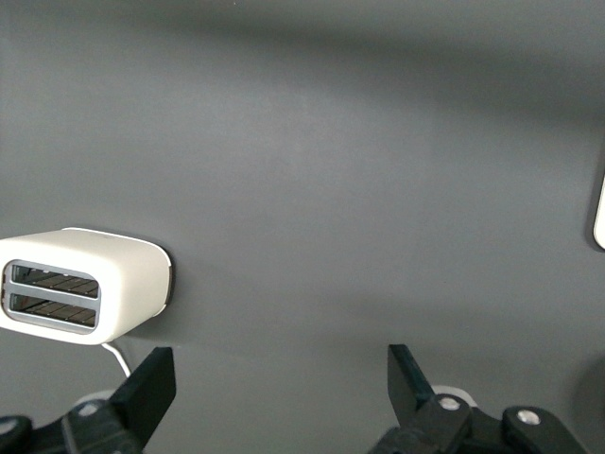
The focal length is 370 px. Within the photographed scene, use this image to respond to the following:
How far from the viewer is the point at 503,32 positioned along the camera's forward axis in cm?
56.1

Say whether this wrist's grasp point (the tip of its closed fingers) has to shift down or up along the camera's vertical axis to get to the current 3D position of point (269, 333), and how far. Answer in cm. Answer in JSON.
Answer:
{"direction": "down", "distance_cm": 11.9}

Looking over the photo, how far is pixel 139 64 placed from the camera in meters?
0.624

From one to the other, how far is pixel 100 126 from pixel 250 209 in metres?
0.306

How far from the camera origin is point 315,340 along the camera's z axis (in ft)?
2.101

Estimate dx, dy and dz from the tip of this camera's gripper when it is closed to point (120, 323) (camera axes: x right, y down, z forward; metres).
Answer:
(-0.250, 0.067, 0.348)

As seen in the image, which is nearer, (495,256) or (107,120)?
(495,256)

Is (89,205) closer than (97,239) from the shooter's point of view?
No

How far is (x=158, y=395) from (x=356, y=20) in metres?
0.612

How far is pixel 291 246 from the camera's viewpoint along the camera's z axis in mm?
628

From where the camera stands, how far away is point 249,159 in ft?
2.035

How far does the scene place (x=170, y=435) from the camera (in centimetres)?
68.7

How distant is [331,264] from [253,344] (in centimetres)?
20.2

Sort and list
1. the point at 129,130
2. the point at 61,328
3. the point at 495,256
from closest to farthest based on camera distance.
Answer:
1. the point at 61,328
2. the point at 495,256
3. the point at 129,130

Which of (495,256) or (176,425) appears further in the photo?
(176,425)

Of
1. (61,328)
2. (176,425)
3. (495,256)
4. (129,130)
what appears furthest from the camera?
(176,425)

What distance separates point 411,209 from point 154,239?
0.449 m

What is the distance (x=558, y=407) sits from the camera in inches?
23.92

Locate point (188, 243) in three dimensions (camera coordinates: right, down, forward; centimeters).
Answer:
(-20.6, 2.2, 64.6)

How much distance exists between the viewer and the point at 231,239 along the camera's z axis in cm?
63.7

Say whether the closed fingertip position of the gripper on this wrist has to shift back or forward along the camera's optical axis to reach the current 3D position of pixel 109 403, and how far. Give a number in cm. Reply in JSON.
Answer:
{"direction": "back", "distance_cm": 4.9}

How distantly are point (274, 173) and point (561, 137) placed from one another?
1.500ft

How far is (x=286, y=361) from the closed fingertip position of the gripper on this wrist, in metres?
0.514

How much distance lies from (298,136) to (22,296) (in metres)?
0.482

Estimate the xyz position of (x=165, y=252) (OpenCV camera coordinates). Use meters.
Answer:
(-0.248, 0.037, 0.650)

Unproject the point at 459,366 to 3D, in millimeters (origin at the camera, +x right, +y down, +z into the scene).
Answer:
(262, 230, 618)

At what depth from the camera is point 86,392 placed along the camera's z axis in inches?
27.35
